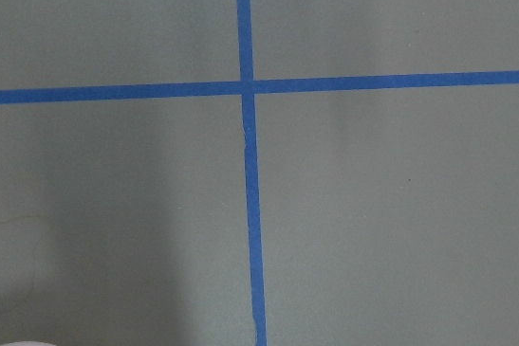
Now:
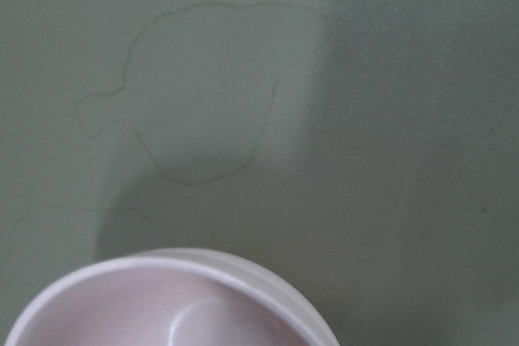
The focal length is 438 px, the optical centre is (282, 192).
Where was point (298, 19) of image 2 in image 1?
[35, 221]
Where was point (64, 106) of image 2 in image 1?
out of view
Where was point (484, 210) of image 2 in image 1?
[148, 282]
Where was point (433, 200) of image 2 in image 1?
[124, 284]
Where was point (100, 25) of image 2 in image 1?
out of view
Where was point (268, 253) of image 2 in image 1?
[55, 334]
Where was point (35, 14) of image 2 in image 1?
out of view
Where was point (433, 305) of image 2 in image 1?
[142, 332]
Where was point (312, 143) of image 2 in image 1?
[60, 274]
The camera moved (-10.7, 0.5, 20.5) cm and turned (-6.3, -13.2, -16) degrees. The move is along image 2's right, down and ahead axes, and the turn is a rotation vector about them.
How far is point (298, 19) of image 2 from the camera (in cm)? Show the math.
Match in image 1: (35, 221)
Lens distortion: small
With the camera's turn undone = (35, 221) rotated by (6.3, 13.2, 16) degrees = (160, 123)
Shift in x = 160 - 298 = -138 px
Pixels from centre = 160 - 282 = -122 px
Depth = (focal length · move right - pixels from centre · move ahead) / shift = (438 · (-10.7) - (-122) · 20.5) / (-138) = (-4686.6 - (-2501)) / (-138) = -2185.6 / (-138) = 15.8 cm
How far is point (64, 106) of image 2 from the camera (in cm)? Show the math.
Match in image 1: out of view, so can't triangulate
Depth by eye ≈ 18.1 cm
